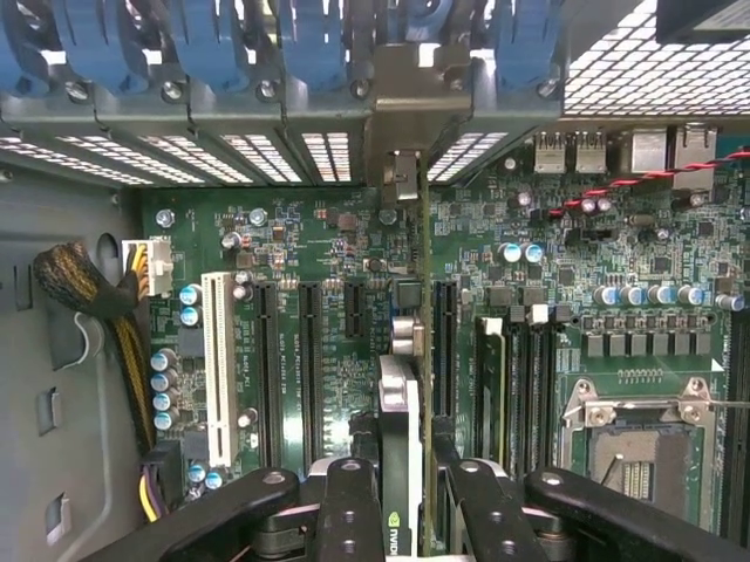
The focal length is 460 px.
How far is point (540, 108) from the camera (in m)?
0.102
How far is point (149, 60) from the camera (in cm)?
9.5
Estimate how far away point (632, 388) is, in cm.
22.0
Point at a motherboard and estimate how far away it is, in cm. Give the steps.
Pixel: (579, 351)
Endpoints: (151, 310), (729, 345)
Span in the image = sqrt((729 - 151)^2 + (345 - 310)^2) = 579 px
Actual span: about 27.4 cm
Distance from the camera = focal length * actual span / span in the image = 460 * 27.4 / 579 = 21.8 cm
